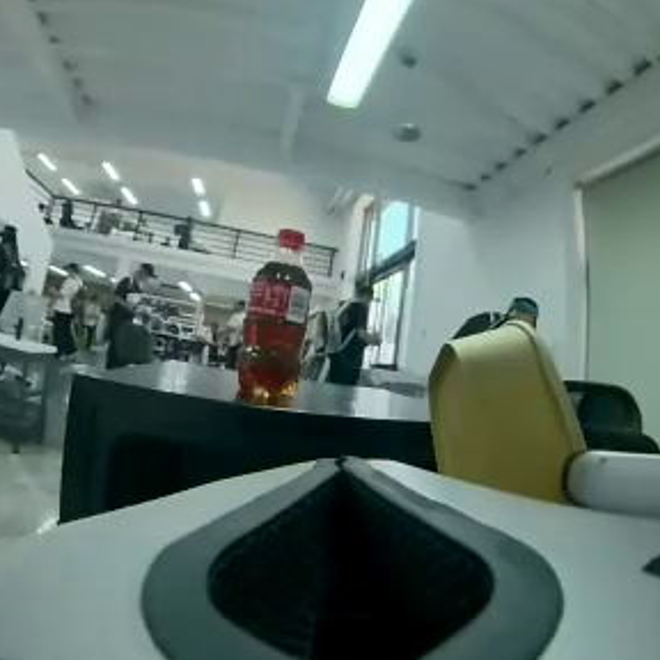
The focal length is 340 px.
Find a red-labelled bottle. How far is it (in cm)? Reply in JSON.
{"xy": [273, 324], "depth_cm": 29.3}
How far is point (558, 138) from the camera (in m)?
2.182
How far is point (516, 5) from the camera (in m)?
1.340
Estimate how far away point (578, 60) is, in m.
1.543
